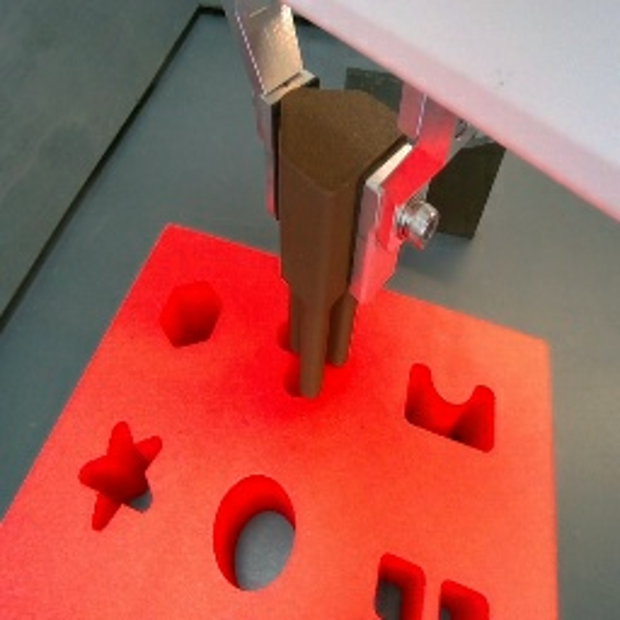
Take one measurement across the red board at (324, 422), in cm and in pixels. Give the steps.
Actual size ~ 24.2 cm
Edge pixels: (56, 422), (550, 422)
Size in the image = 550 - 56 = 494 px
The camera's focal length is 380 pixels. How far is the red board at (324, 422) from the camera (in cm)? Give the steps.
Depth = focal length * actual size / size in the image = 380 * 24.2 / 494 = 18.6 cm
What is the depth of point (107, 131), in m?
0.352
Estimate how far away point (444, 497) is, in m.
0.167
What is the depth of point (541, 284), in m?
0.277
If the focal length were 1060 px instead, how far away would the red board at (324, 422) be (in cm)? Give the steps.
Depth = focal length * actual size / size in the image = 1060 * 24.2 / 494 = 51.9 cm
